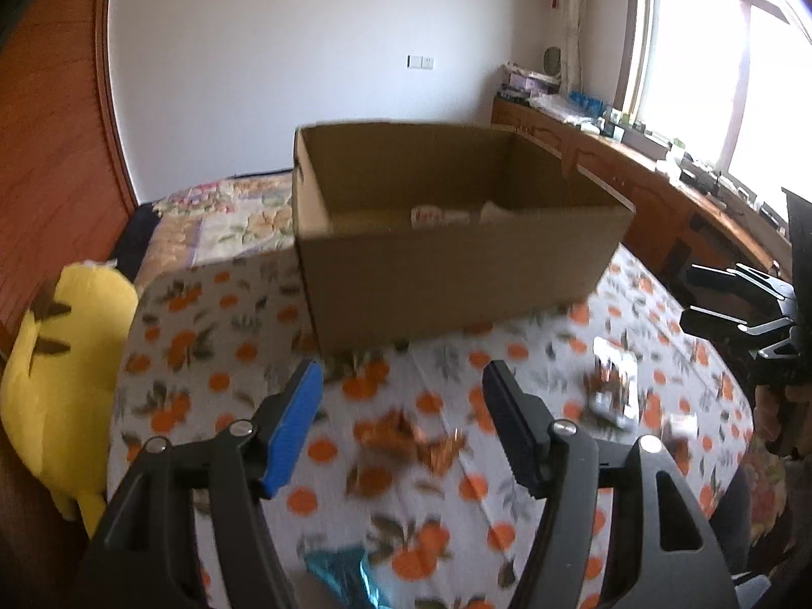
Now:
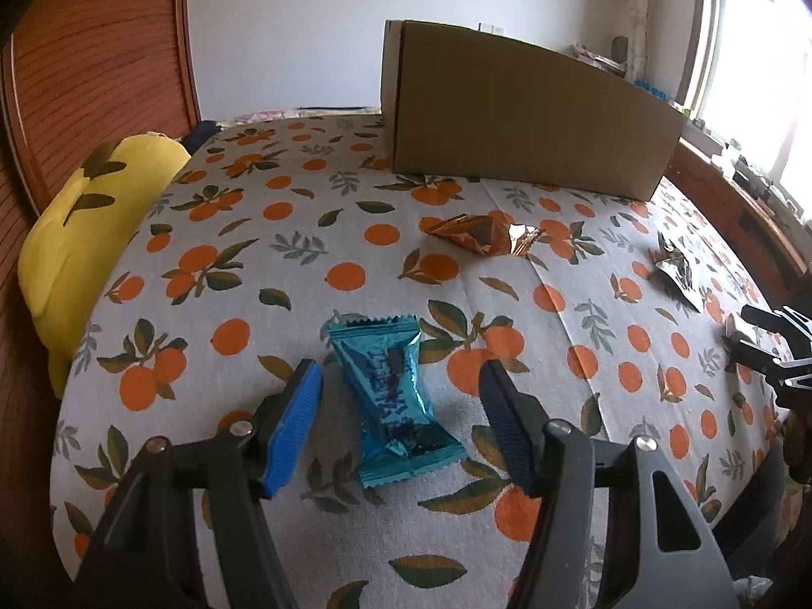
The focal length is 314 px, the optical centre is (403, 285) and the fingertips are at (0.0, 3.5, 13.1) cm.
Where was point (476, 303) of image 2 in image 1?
[409, 508]
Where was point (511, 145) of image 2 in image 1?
[435, 313]
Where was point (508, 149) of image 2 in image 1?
[433, 316]
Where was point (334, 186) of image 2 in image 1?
[270, 387]
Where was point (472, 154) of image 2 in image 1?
[397, 326]
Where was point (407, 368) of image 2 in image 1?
[362, 585]
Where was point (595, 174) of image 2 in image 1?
[531, 298]
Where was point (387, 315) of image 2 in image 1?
[341, 537]
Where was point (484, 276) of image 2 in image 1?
[415, 481]
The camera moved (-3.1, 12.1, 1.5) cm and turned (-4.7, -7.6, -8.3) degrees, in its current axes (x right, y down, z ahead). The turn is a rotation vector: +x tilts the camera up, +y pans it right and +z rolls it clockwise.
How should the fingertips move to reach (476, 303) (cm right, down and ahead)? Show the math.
Match in image 1: (409, 508)
Lens distortion: too large to triangulate
Estimated depth ~ 15.8 cm
Right of the camera ~ 3.8 cm
Down from the camera ~ 1.0 cm
Offset = (right, down, depth) - fingertips = (3.8, 1.0, 15.8) - (0.0, 3.5, 13.1) = (3.8, -2.5, 2.7) cm
Is that point where the fingertips would close? no
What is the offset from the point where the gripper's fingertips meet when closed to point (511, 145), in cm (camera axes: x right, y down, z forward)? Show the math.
Match in image 1: (435, 313)
Lens distortion: too large to triangulate
Estimated depth ~ 22.5 cm
Right of the camera ~ 8.7 cm
Down from the camera ~ -11.3 cm
Offset = (right, down, depth) - fingertips = (8.7, -11.3, 22.5) - (0.0, 3.5, 13.1) = (8.7, -14.8, 9.4) cm
Is that point where the fingertips would close? no
